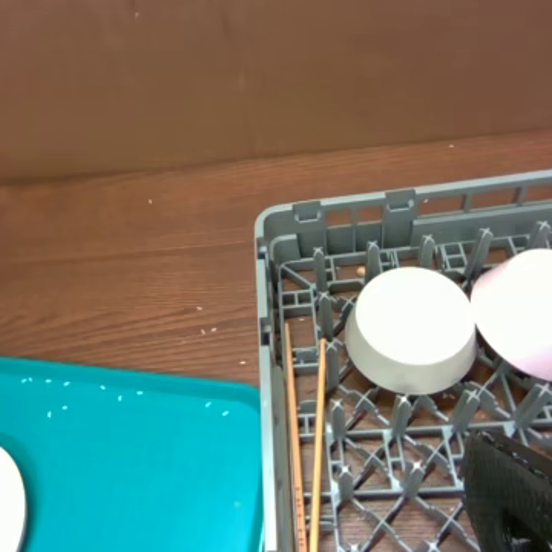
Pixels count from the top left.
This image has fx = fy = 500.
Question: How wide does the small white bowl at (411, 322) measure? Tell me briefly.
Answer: Probably around 4.2 inches.

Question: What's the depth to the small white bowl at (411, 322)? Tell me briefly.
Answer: The small white bowl at (411, 322) sits about 16.8 inches away.

